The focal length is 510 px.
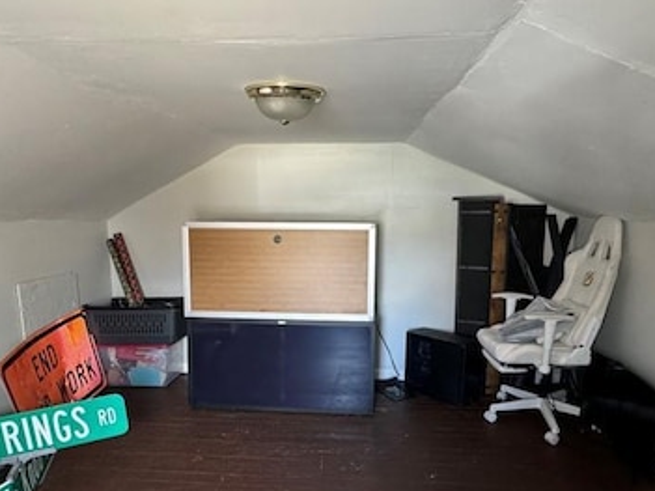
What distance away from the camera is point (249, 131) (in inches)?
119

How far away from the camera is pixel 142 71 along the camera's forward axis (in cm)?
172

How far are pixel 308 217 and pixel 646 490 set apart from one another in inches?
102

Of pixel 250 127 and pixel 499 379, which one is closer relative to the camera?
pixel 250 127

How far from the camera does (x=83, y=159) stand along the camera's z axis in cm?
250

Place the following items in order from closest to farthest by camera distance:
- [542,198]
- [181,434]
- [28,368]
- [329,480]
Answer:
[28,368]
[329,480]
[181,434]
[542,198]

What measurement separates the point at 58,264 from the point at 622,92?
317 cm

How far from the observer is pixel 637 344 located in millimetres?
2778

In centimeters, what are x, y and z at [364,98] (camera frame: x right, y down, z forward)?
(16, -60, 218)

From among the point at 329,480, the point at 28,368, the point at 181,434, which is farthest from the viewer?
the point at 181,434

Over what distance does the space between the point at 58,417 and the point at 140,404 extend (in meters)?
1.71

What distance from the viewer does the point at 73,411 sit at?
1.79 meters

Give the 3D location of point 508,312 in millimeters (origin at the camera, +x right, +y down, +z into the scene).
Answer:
(1167, 443, 3270)

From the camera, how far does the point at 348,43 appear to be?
148cm

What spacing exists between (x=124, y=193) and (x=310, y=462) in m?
2.13

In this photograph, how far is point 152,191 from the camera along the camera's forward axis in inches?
151

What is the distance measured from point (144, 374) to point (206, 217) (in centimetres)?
123

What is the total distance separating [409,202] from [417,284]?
0.60 metres

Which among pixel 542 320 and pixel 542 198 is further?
pixel 542 198

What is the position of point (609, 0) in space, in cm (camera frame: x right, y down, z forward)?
(55, -47, 104)

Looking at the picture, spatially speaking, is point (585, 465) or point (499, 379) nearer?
point (585, 465)

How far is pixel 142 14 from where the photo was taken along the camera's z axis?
1264mm

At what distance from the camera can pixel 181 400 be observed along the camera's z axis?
345 centimetres
